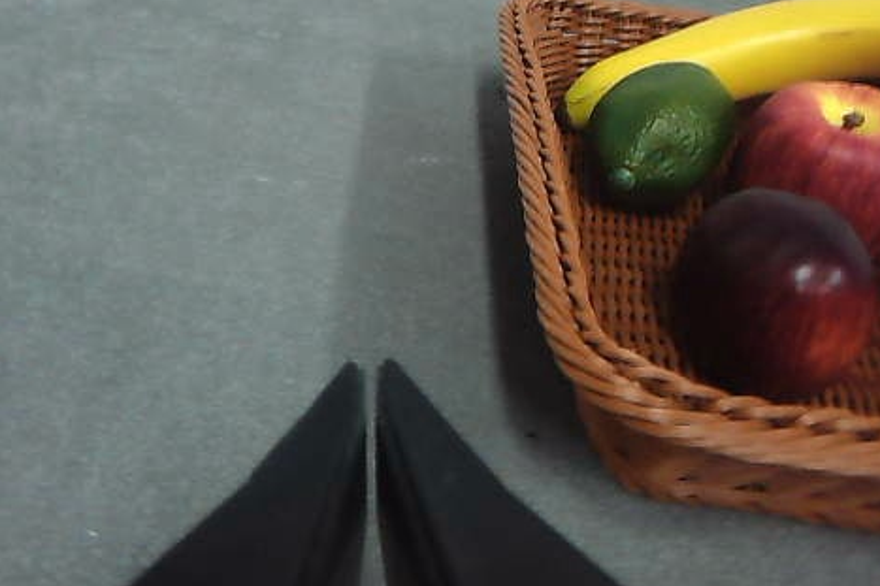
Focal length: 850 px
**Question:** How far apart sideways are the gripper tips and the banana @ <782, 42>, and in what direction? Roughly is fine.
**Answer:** Right by 19 cm.

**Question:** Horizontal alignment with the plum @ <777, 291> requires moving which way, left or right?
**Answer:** Right.

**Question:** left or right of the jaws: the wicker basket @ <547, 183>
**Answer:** Right.

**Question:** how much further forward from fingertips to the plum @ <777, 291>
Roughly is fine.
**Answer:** Roughly 13 cm.

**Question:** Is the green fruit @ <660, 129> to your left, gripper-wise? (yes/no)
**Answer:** No.

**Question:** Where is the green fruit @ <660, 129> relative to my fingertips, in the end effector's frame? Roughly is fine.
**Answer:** Right by 12 cm, down by 3 cm, forward by 23 cm.

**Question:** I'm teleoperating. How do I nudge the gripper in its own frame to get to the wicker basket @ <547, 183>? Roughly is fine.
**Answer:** Right by 6 cm, down by 3 cm, forward by 16 cm.

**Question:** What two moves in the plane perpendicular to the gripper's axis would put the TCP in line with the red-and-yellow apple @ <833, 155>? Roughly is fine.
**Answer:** Right by 17 cm, down by 3 cm.

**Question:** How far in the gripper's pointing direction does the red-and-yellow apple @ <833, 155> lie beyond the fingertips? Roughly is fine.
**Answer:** Roughly 19 cm.

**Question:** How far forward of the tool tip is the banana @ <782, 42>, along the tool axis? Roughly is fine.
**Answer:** Roughly 29 cm.

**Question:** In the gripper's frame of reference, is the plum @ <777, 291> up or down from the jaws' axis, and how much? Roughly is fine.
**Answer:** Down by 5 cm.

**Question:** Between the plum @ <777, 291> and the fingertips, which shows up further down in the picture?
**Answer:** The fingertips.

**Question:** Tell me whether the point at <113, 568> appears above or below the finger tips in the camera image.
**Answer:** Below.

